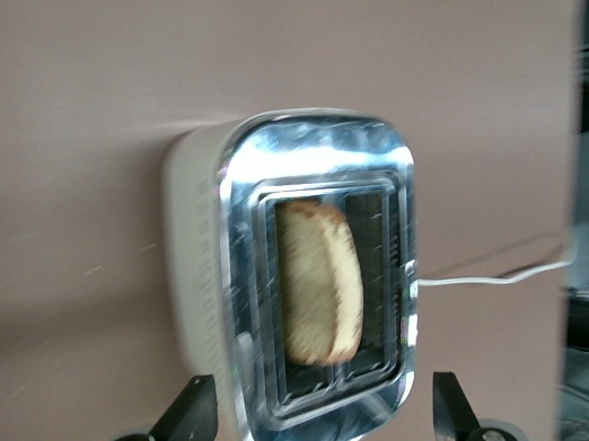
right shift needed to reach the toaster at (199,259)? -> No.
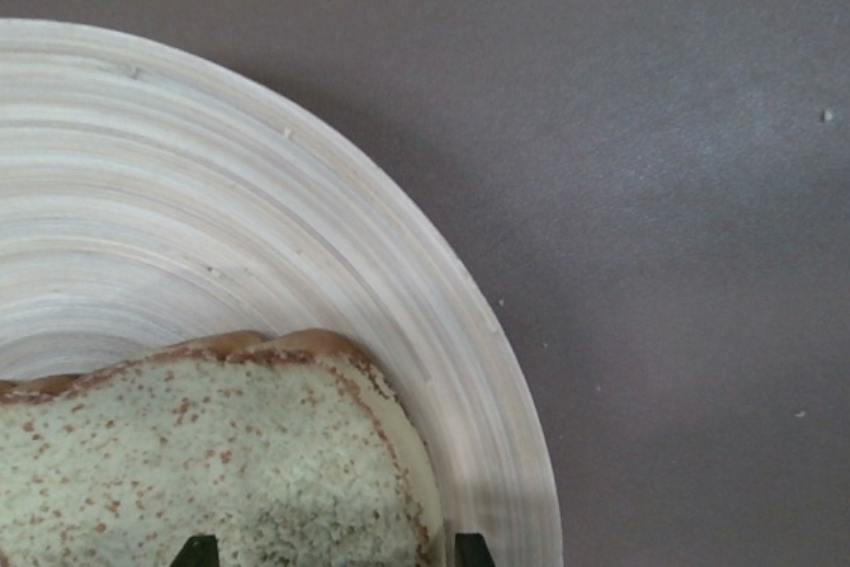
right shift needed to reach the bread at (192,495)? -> No.
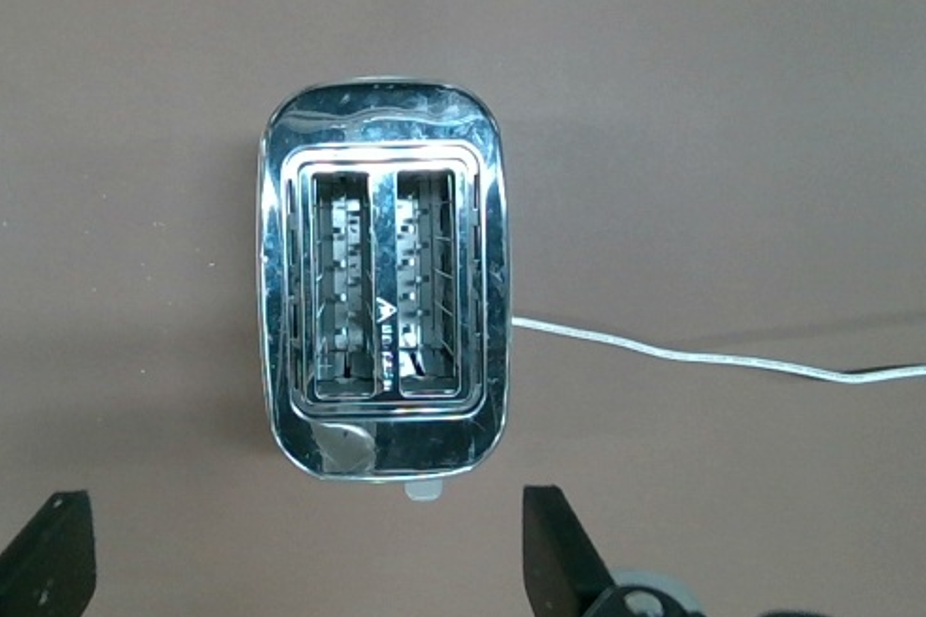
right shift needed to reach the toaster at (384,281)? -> Yes.
